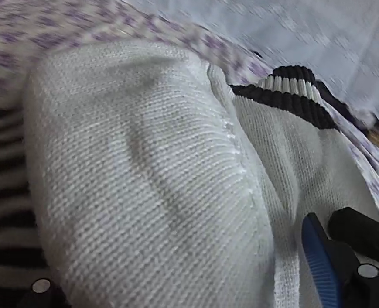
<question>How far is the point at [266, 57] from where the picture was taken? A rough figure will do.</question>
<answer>around 31 inches</answer>
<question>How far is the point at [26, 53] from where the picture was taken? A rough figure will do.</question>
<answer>around 14 inches</answer>
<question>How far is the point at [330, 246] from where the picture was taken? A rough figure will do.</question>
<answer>around 3 inches</answer>
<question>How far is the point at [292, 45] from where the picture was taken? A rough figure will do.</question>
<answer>around 30 inches</answer>
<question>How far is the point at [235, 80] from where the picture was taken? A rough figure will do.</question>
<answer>around 24 inches</answer>
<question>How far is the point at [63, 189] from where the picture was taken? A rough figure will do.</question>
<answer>around 3 inches</answer>
